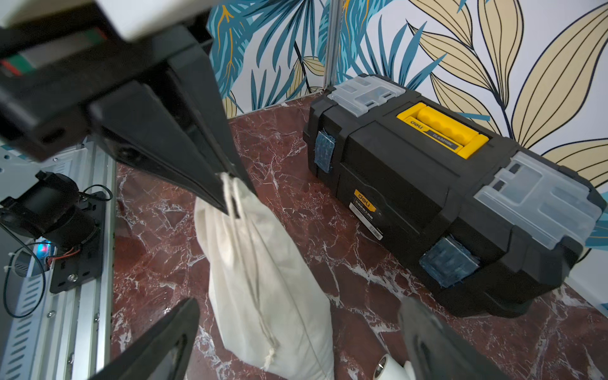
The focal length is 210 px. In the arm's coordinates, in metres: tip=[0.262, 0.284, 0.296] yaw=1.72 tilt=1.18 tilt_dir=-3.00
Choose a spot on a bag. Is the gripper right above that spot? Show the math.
Bag: pixel (258, 276)
Where the gripper would land: (294, 347)
Gap right in the image ≈ -0.026 m
Gap up in the image ≈ 0.026 m
Image right, in the arm's axes = (cos(yaw), sin(yaw)) = (cos(1.72), sin(1.72)) = (-0.149, 0.989)
Image up, in the arm's axes = (-sin(yaw), cos(yaw)) = (-0.989, -0.149)
Move = gap right * image right + gap up * image up = -0.026 * (-0.149, 0.989) + 0.026 * (-0.989, -0.149) = (-0.022, -0.030) m
Goal = tip + move = (0.262, 0.284) + (-0.022, -0.030) = (0.240, 0.254) m
Distance to move = sqrt((-0.022)^2 + (-0.030)^2) = 0.037 m
Lined up (within 0.02 m)? 0.037 >= 0.02, so no
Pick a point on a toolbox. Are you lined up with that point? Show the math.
Toolbox: pixel (484, 217)
Where the gripper would land: (294, 347)
Gap right in the image ≈ 0.217 m
Gap up in the image ≈ 0.116 m
Image right, in the arm's axes = (cos(yaw), sin(yaw)) = (cos(1.72), sin(1.72)) = (-0.149, 0.989)
Image up, in the arm's axes = (-sin(yaw), cos(yaw)) = (-0.989, -0.149)
Move = gap right * image right + gap up * image up = 0.217 * (-0.149, 0.989) + 0.116 * (-0.989, -0.149) = (-0.147, 0.197) m
Goal = tip + move = (0.262, 0.284) + (-0.147, 0.197) = (0.115, 0.481) m
Distance to move = sqrt((-0.147)^2 + 0.197^2) = 0.246 m
Lined up (within 0.02 m)? 0.246 >= 0.02, so no
